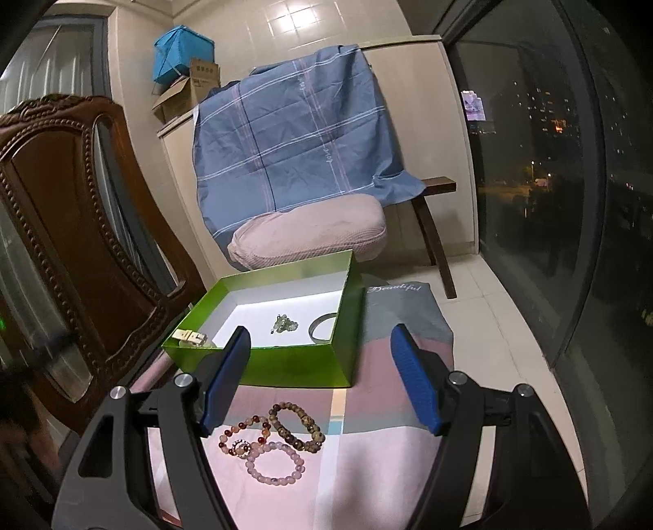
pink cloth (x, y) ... (367, 461)
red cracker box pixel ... not in the image
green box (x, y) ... (293, 363)
